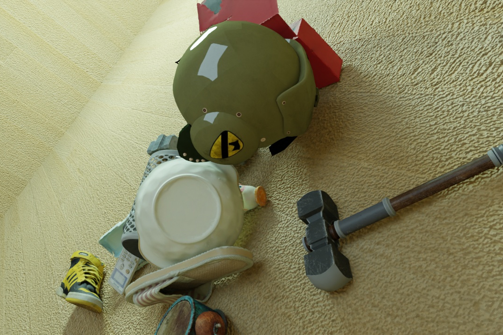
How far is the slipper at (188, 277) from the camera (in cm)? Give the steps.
Opposite edges: (127, 301), (252, 253)
Real size across the view ≈ 22.0 cm
Size in the image = √((252 − 127)² + (301 − 253)²) = 134 px
Focal length ≈ 430 px
Depth = focal length × real size / size in the image = 430 × 22.0 / 134 = 70.6 cm
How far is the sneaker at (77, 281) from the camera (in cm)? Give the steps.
Opposite edges: (96, 257), (76, 305)
Real size across the view ≈ 12.5 cm
Size in the image = √((96 − 76)² + (305 − 257)²) = 52 px
Depth = focal length × real size / size in the image = 430 × 12.5 / 52 = 103.4 cm
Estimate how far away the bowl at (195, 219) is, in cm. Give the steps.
Opposite edges: (178, 158), (178, 262)
Real size across the view ≈ 17.2 cm
Size in the image = 262 − 158 = 104 px
Depth = focal length × real size / size in the image = 430 × 17.2 / 104 = 71.1 cm
